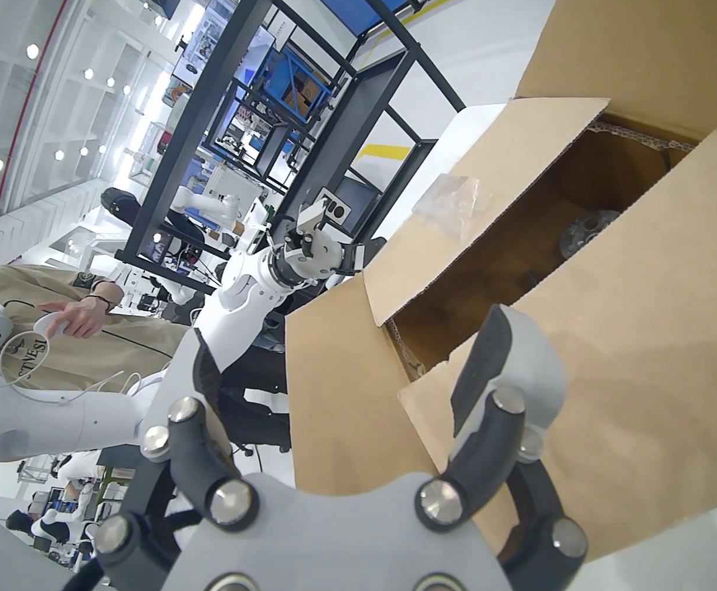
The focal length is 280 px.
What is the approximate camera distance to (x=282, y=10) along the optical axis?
65.3cm

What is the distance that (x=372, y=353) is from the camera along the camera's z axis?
0.875 ft

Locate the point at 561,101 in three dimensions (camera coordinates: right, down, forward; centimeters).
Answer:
(15.9, -15.1, 20.7)

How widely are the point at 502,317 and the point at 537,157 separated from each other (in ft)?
0.593

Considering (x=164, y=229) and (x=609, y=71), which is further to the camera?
(x=164, y=229)

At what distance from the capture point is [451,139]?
1.910 feet

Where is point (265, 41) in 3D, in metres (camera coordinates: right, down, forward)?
(-0.791, -2.149, 2.238)

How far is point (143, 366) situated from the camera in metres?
0.724

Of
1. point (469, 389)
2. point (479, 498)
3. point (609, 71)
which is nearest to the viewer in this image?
point (479, 498)

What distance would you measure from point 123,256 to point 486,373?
2.505ft

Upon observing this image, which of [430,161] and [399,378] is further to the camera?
[430,161]

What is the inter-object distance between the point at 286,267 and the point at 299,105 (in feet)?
9.202

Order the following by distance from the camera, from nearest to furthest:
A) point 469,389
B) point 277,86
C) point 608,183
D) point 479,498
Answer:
1. point 479,498
2. point 469,389
3. point 608,183
4. point 277,86

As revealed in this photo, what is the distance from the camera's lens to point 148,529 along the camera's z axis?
0.193ft

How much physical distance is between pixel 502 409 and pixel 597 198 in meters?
0.312

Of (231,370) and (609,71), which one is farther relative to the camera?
(231,370)

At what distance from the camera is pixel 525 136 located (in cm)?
22.5

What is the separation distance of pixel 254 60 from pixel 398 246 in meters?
2.967

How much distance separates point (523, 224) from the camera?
331 mm

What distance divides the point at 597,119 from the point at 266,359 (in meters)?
1.000

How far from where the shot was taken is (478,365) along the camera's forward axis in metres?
0.091

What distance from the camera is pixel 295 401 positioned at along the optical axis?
0.879 ft

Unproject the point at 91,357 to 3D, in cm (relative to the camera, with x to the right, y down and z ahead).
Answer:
(-67.6, 16.0, 67.1)
